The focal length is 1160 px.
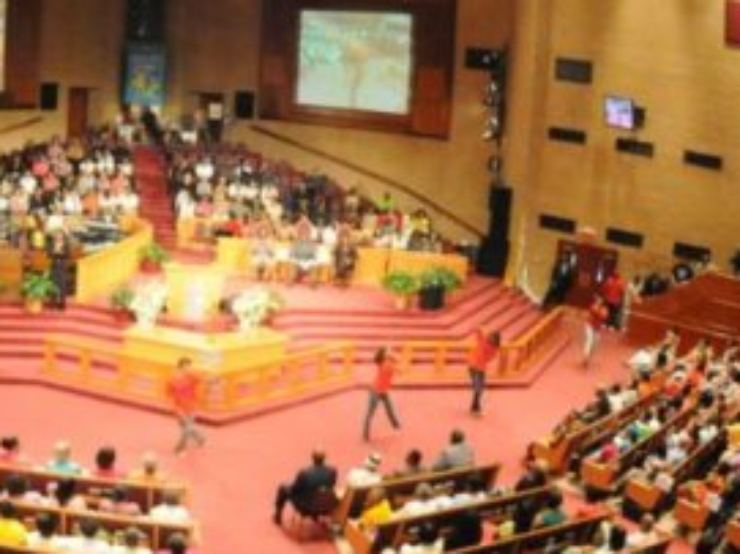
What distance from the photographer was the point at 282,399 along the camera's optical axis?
16.1m

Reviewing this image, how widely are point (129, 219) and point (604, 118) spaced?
32.7ft

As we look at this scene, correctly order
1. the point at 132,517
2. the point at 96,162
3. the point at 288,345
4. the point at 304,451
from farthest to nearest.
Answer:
1. the point at 96,162
2. the point at 288,345
3. the point at 304,451
4. the point at 132,517

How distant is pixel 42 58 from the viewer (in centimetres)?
2526

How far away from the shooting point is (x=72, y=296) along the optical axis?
1817 centimetres

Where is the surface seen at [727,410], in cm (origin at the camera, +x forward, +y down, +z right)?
(1594, 173, 447)

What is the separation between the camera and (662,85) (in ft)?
79.1

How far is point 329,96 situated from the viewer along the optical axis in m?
26.6

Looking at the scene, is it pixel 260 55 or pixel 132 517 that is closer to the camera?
pixel 132 517

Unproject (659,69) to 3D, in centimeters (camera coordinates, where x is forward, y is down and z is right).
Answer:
(2409, -401, 546)

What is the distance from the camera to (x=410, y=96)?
2577 cm

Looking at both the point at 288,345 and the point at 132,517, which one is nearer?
the point at 132,517

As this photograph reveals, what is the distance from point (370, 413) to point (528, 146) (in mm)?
11346

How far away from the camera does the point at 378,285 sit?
70.8ft

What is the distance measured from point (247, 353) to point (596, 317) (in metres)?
6.61

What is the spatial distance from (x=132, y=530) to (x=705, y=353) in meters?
11.7

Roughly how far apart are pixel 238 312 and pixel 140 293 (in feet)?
5.34

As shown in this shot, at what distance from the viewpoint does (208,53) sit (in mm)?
27687

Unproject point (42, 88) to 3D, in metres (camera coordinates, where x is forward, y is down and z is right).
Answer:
(25.41, -4.29, -7.36)

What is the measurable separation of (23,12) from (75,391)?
476 inches

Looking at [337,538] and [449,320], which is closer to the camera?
[337,538]

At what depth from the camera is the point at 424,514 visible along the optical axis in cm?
1133

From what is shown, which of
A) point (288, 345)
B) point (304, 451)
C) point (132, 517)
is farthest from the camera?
point (288, 345)
